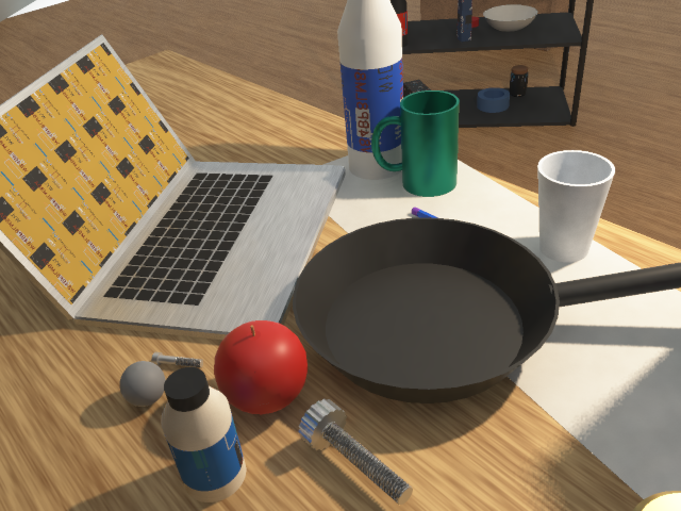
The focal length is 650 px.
In camera coordinates, the ball @ column 142, row 383 has a depth of 556 millimetres.
Along the optical axis, the cup @ column 571, row 202 is offset behind the bolt @ column 330, row 431 by 129 millimetres.
The distance from the camera to the laptop @ column 132, row 207 is 789 millimetres.
A straight line from the surface at column 306, row 211 to the surface at column 46, row 259 would be 299 millimetres long.
